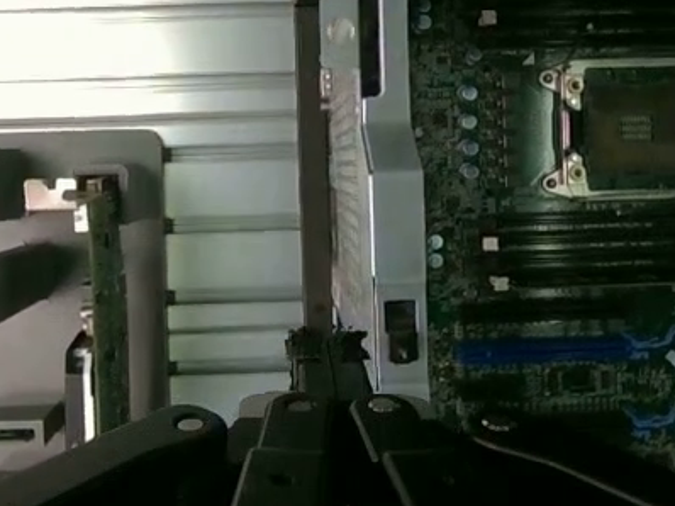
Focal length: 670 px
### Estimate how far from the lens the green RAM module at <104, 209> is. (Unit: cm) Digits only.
30.2

